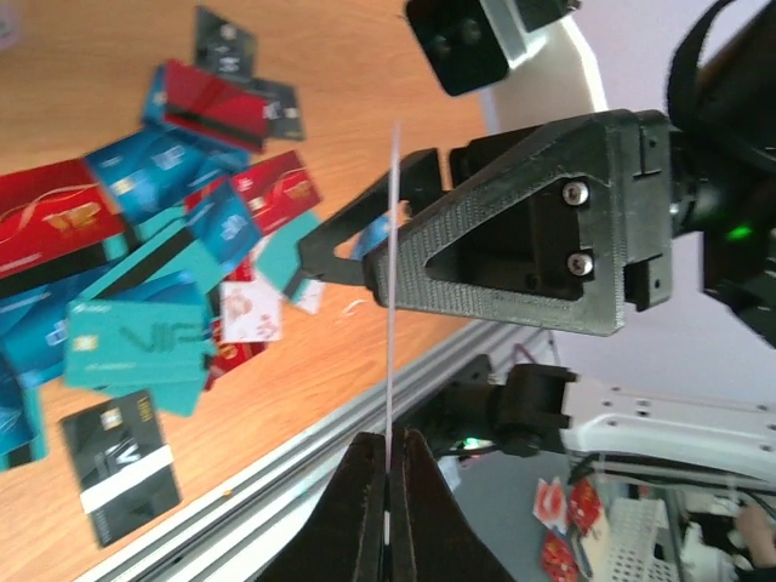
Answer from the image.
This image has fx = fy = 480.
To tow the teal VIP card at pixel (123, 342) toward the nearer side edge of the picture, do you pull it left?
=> Yes
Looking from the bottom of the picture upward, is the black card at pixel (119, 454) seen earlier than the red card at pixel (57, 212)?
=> Yes
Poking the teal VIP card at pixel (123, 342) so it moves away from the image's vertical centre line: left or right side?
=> Right
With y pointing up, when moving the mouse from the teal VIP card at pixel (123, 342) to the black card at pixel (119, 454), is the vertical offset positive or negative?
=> Negative
